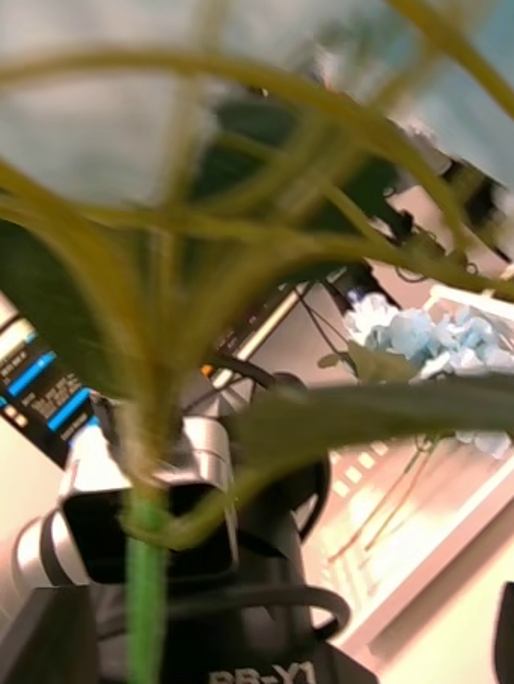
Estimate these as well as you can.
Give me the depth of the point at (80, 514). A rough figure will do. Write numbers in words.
One hundred forty-six millimetres

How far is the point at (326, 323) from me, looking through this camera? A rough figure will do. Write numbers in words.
Two thousand two hundred seventy-eight millimetres

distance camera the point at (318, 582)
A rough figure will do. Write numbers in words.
Six hundred sixty millimetres

